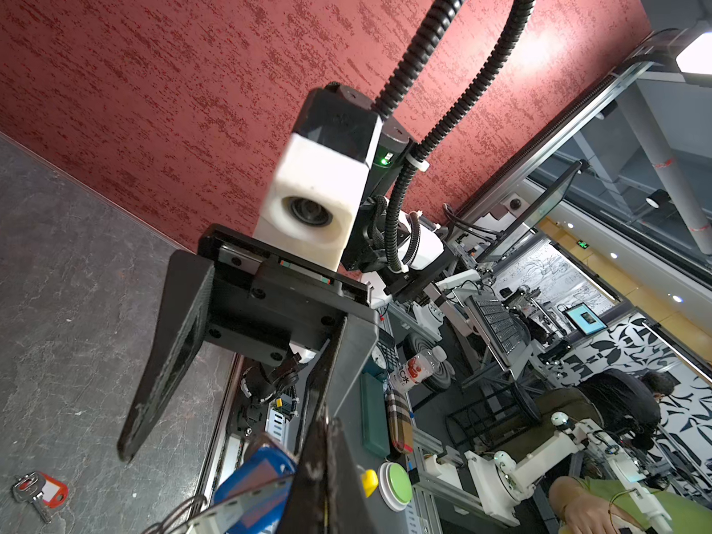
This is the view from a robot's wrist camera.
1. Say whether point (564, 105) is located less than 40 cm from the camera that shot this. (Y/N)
N
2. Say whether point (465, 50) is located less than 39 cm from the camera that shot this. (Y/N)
N
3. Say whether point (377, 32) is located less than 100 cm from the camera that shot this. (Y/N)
Y
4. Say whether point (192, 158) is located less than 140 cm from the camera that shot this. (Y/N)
Y
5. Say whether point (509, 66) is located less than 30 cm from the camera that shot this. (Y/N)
N
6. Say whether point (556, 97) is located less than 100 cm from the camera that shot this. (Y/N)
Y
